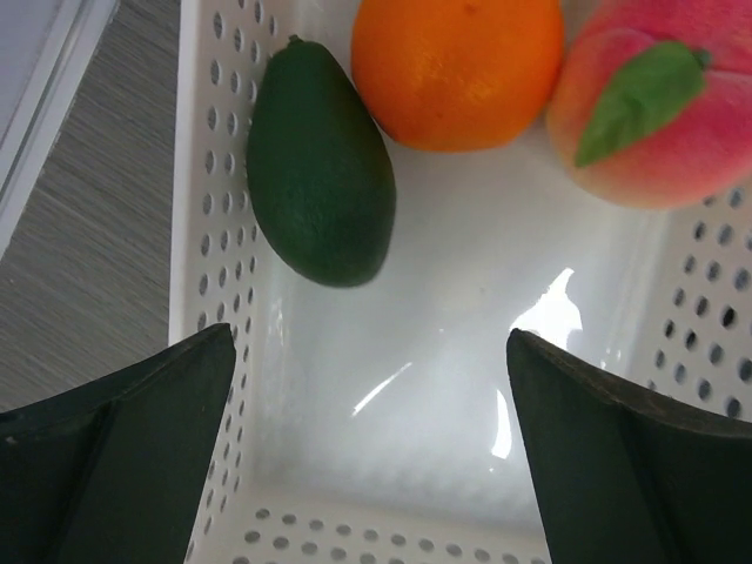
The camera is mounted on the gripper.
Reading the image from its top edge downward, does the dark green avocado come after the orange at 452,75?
yes
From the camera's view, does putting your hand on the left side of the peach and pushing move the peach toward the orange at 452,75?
no
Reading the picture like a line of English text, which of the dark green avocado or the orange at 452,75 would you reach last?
the orange
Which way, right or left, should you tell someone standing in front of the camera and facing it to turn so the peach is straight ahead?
left
